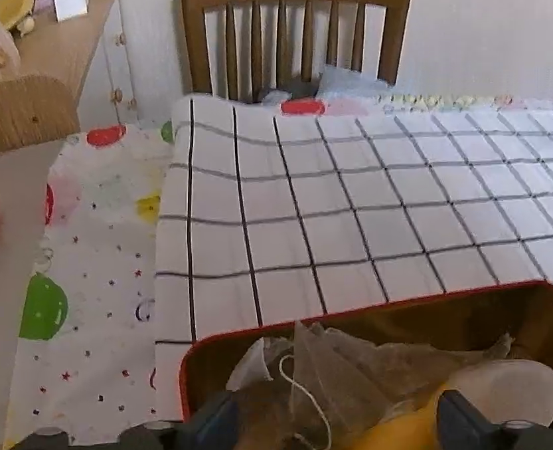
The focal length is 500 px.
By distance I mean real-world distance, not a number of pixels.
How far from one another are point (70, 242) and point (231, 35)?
77.7cm

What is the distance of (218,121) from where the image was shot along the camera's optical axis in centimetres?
40.3

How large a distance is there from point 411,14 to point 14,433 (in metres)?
1.155

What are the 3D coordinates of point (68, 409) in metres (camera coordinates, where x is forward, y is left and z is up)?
(0.238, 0.115, -0.094)

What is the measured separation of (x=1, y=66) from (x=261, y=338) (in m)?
0.504

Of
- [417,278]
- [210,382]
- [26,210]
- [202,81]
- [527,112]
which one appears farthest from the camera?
[202,81]

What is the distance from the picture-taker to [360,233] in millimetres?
333

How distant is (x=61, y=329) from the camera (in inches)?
10.96

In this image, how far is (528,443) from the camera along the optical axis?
0.273 feet

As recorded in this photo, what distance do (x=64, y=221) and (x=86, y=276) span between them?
0.062m

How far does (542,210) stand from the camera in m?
0.352

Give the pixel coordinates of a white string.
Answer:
[322,415]

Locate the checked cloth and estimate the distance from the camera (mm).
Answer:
(477, 198), 362 mm

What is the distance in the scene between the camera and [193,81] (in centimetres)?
102.5

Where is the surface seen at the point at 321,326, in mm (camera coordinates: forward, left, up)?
(201, -18, -41)

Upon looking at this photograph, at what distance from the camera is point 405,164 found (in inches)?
15.51

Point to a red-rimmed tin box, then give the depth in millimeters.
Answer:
(378, 314), 209 millimeters

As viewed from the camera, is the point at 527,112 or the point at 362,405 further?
the point at 527,112

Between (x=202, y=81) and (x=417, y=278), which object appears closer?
(x=417, y=278)

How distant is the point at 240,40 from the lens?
1025 mm
